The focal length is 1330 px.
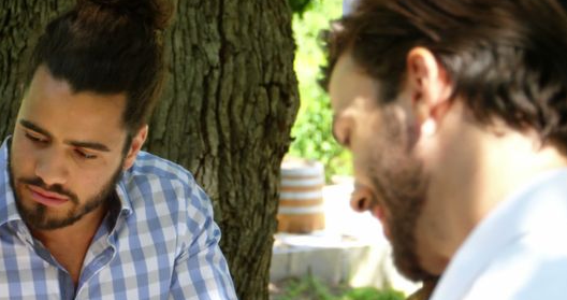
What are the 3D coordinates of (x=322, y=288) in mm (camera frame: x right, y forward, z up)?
(246, 8449, -873)

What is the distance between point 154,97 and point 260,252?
1.40 meters

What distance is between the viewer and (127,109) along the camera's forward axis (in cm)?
303

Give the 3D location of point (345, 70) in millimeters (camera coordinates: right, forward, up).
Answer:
(73, 1567, 94)

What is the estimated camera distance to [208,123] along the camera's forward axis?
4221mm

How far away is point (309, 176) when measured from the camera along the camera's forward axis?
9200 millimetres

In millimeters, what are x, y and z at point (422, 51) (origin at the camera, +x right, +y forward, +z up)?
(149, 1432, 106)

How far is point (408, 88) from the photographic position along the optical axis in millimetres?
1458

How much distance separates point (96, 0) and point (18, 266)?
0.64 metres

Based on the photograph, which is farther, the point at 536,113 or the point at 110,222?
the point at 110,222

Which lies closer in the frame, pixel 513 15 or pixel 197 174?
pixel 513 15

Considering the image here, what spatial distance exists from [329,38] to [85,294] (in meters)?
1.50

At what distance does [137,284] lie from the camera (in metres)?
3.10

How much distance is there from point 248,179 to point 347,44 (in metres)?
2.79

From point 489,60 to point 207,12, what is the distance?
2.83 meters

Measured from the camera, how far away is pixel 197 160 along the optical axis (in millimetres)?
4217

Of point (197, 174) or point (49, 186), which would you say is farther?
point (197, 174)

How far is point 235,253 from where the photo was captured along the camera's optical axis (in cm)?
438

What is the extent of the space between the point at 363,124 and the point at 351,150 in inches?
1.7

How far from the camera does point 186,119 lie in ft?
13.8

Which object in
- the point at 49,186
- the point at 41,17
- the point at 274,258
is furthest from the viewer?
the point at 274,258

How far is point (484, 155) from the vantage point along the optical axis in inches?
55.8

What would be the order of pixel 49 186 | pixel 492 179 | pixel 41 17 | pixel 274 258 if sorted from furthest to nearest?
pixel 274 258 → pixel 41 17 → pixel 49 186 → pixel 492 179
